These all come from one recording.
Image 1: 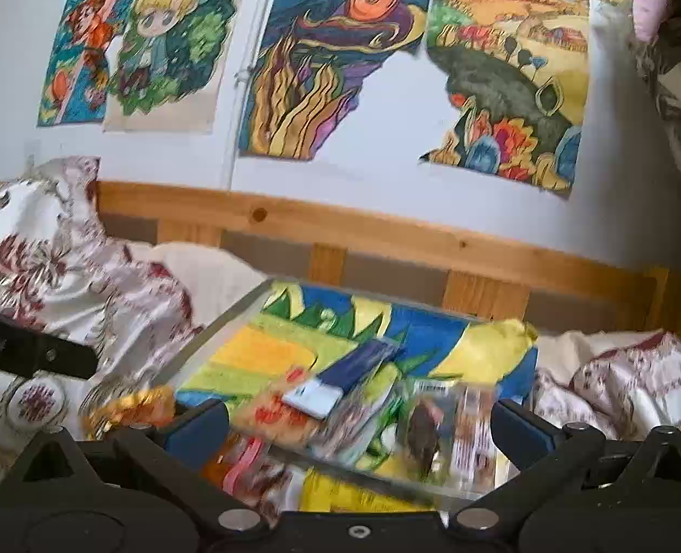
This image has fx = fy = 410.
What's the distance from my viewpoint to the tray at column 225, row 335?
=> about 18.7 inches
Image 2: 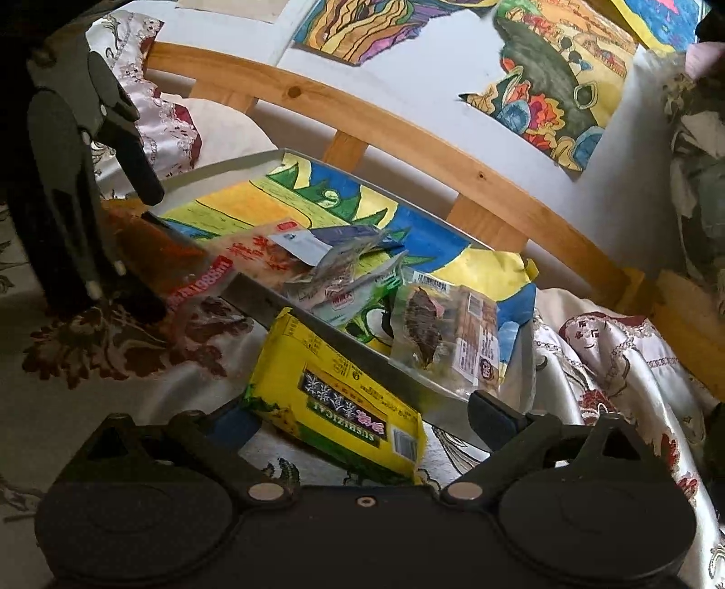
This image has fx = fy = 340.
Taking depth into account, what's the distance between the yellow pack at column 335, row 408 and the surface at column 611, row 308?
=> about 20.5 inches
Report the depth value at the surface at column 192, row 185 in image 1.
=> about 25.5 inches
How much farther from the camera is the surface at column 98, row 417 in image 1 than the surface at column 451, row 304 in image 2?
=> 1.8 inches
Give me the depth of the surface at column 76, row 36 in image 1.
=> about 25.4 inches
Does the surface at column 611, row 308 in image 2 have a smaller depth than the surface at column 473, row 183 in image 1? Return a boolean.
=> true
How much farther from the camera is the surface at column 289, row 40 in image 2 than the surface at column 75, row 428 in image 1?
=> 4.2 inches
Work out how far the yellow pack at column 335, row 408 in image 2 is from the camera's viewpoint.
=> about 5.6 inches
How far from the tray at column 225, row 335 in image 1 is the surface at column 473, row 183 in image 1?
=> about 15.9 inches
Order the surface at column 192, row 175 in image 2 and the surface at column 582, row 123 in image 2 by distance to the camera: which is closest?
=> the surface at column 192, row 175 in image 2
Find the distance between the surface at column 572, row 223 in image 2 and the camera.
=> about 18.7 inches
